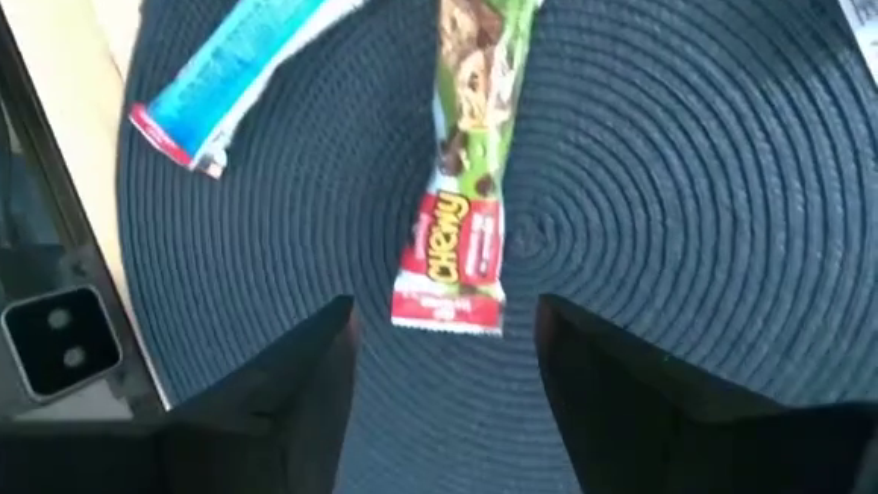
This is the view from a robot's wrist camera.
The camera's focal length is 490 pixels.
[request] Is the target, the blue bar at (263, 46), left or right of where the fingers are?
[reply] left
[request] Is the green-red Chewy bar at (461, 152) less than 40 millimeters away from the gripper tips or not?
[reply] No.
[request] In the wrist-mounted camera's picture, how far above or below the tool's aim does the blue bar at (263, 46) appear (millimeters)? Leave out the unit. Count up as positive.
[reply] 55
[request] At what distance from the camera does the blue bar at (263, 46) appear (millimeters)? Leave out the unit.
[reply] 178
